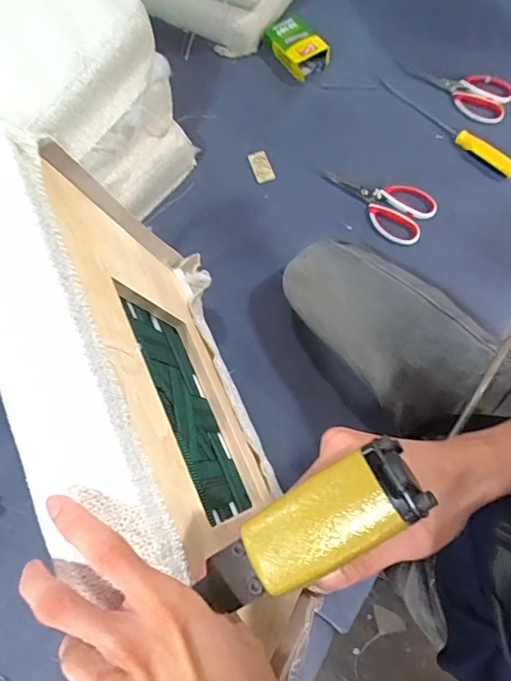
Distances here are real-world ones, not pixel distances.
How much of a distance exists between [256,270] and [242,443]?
0.324m

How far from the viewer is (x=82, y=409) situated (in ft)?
0.950

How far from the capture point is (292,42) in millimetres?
949

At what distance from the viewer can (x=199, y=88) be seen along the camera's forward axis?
930mm

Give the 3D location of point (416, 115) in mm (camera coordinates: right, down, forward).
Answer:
(306, -426, 917)

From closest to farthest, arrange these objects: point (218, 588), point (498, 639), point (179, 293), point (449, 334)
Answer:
point (218, 588)
point (498, 639)
point (449, 334)
point (179, 293)

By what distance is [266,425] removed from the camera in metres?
0.691

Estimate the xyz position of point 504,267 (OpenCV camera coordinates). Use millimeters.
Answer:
(411, -120, 798)

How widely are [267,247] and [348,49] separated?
0.455 meters

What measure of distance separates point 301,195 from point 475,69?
82.4 cm

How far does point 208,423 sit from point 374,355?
0.217 m

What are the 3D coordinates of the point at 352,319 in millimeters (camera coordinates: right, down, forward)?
(121, -27, 605)

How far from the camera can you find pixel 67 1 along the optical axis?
2.256ft

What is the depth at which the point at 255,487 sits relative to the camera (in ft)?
1.893

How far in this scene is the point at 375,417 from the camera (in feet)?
2.229

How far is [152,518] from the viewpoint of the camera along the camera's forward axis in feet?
0.910

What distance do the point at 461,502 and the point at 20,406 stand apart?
274 mm

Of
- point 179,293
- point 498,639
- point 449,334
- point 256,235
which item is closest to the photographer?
point 498,639

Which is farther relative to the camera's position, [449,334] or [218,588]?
[449,334]

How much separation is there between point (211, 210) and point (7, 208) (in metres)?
0.510

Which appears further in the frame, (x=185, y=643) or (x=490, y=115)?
(x=490, y=115)

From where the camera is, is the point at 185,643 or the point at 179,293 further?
the point at 179,293

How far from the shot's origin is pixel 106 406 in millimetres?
290
